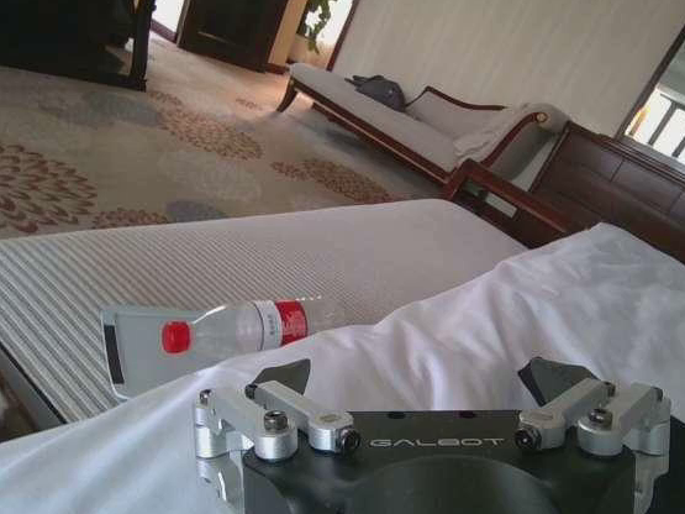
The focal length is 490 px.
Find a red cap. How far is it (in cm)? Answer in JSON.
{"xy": [175, 336], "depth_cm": 47.0}
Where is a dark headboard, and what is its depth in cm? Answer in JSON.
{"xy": [595, 179], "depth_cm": 282.4}
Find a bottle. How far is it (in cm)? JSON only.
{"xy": [233, 330], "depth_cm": 50.0}
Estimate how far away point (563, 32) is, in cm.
320.7
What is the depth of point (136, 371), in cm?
45.2
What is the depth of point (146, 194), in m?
1.68
